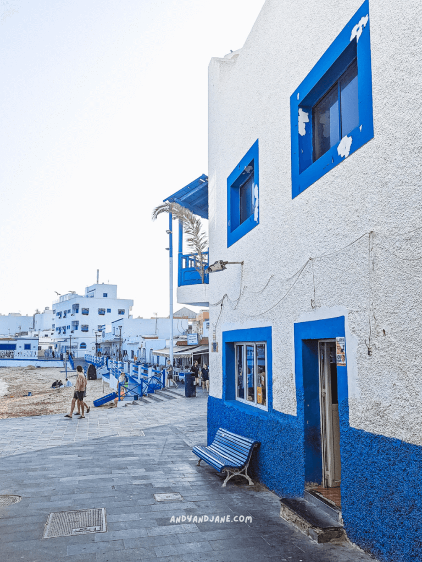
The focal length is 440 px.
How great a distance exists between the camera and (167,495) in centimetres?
646

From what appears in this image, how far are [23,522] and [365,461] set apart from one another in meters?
4.09

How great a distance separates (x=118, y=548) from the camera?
4703 mm

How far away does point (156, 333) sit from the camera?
59.9 m

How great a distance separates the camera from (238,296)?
871cm

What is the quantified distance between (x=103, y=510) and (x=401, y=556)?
3704 mm

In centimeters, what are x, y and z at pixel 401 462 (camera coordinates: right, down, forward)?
(170, 161, 395)

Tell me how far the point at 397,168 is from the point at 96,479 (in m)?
6.39

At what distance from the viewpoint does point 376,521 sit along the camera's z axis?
168 inches

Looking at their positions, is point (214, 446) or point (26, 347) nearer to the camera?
point (214, 446)

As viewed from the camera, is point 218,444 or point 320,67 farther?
point 218,444

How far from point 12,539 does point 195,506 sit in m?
2.27

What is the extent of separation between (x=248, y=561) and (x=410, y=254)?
11.0ft

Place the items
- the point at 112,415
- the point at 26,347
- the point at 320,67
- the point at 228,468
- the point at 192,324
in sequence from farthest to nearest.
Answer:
the point at 26,347 → the point at 192,324 → the point at 112,415 → the point at 228,468 → the point at 320,67

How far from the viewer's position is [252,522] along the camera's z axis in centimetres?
550

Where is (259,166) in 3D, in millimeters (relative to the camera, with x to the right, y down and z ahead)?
(848, -2021, 7832)

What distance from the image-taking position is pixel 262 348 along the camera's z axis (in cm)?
789

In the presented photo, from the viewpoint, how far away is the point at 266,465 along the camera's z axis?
700 cm

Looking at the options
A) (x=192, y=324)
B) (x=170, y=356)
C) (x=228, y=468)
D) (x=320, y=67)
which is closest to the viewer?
(x=320, y=67)

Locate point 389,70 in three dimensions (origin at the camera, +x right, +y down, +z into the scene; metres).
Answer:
(1.73, -2.04, 4.29)

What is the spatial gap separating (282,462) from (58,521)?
121 inches

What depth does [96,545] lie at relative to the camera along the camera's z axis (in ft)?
15.6

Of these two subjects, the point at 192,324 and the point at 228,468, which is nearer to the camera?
the point at 228,468
